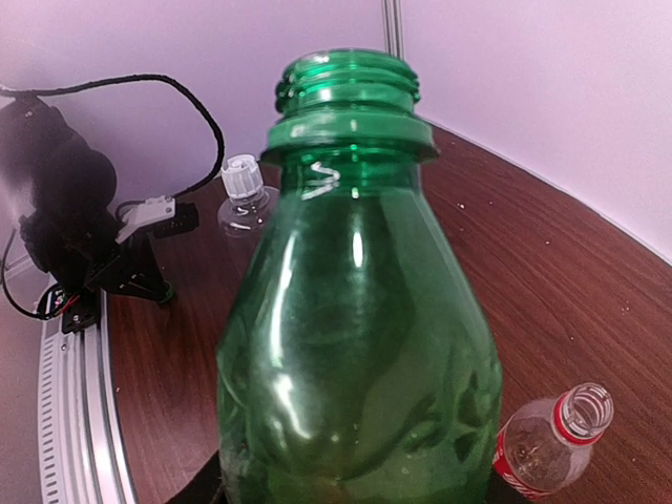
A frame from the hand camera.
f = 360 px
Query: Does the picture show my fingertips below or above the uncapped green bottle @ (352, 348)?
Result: below
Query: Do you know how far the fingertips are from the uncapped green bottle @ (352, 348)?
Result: 5.5 centimeters
